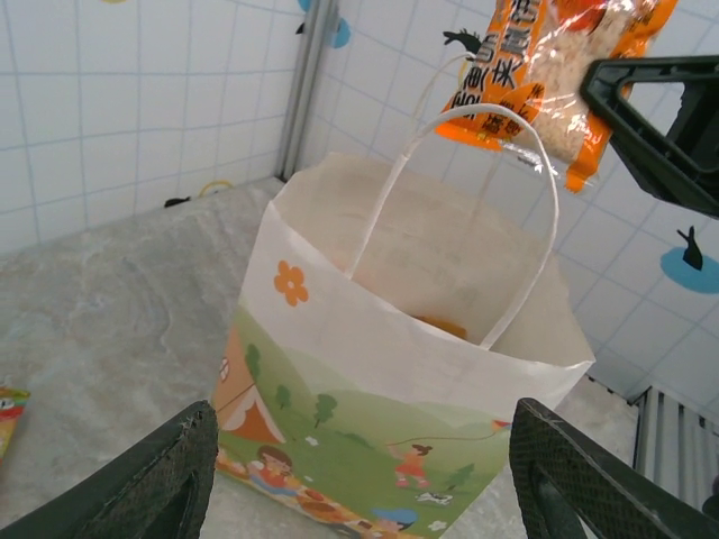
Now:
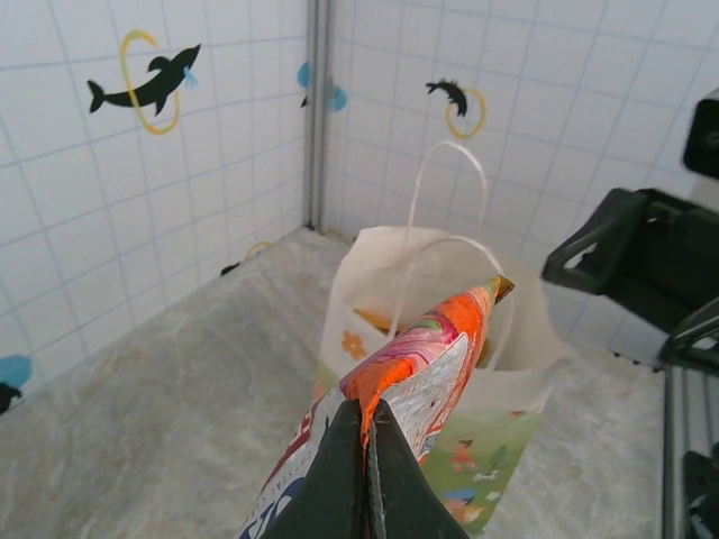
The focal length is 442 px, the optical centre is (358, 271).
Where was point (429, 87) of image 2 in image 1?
[447, 36]
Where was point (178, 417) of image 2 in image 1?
[58, 356]
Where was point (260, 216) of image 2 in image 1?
[224, 149]
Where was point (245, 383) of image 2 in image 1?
[158, 331]
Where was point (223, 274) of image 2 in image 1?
[166, 206]
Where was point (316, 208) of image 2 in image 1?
[292, 158]
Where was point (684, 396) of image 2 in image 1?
[659, 438]
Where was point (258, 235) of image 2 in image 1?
[219, 171]
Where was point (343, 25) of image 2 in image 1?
out of view
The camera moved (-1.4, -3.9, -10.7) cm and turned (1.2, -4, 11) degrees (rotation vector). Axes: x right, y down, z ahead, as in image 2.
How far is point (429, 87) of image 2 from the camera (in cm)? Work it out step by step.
In image 1: (447, 36)
Lens distortion: small
With the camera's turn undone = (447, 36) rotated by (-1.2, 4, -11) degrees = (432, 29)
Parallax in y = 29 - 87 = -58 px
Pixels from centre = 29 - 271 = -242 px
Depth = (focal length * move down - pixels from centre * move ahead) / parallax = (442 * (-3.9) - (-242) * (-10.7)) / (-58) = (-1723.8 - 2589.4) / (-58) = -4313.2 / (-58) = 74.4 cm
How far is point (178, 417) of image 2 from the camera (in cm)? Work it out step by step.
In image 1: (58, 356)
Lens distortion: small
With the camera's turn undone = (58, 356) rotated by (-1.2, 4, -11) degrees = (121, 413)
Parallax in x = 121 - 178 = -57 px
Pixels from centre = 121 - 358 = -237 px
Depth = (focal length * move right - pixels from centre * move ahead) / parallax = (442 * (-1.4) - (-237) * (-10.7)) / (-57) = (-618.8 - 2535.9) / (-57) = -3154.7 / (-57) = 55.3 cm
